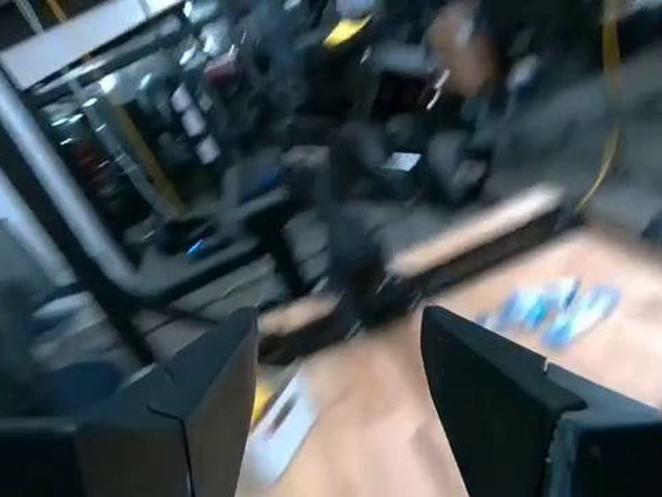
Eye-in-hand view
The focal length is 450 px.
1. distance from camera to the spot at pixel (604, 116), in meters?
3.21m
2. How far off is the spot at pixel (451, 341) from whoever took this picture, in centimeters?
9cm
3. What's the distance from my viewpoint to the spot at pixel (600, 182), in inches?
97in
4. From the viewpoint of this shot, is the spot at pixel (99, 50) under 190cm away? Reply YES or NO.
NO
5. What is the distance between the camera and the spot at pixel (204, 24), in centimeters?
324cm
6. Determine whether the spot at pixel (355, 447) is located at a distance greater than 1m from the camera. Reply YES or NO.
NO
